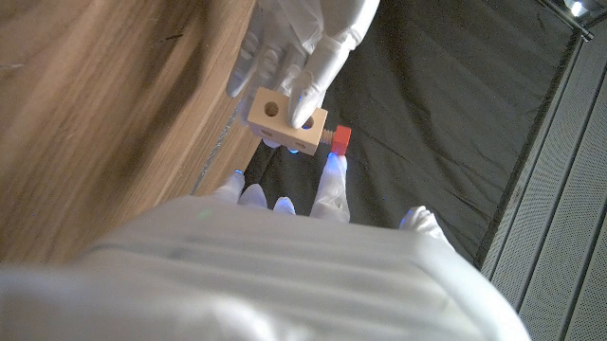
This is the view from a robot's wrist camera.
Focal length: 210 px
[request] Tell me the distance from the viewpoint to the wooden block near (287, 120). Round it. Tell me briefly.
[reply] Along the camera's viewing axis, the wooden block near (287, 120) is 19 cm out.
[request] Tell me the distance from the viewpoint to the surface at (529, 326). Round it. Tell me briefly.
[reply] Along the camera's viewing axis, the surface at (529, 326) is 112 cm out.
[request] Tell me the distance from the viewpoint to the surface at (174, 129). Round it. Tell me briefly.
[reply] Along the camera's viewing axis, the surface at (174, 129) is 26 cm out.
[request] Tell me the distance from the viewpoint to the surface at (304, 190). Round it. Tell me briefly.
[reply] Along the camera's viewing axis, the surface at (304, 190) is 66 cm out.
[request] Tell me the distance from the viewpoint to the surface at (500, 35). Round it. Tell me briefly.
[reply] Along the camera's viewing axis, the surface at (500, 35) is 75 cm out.
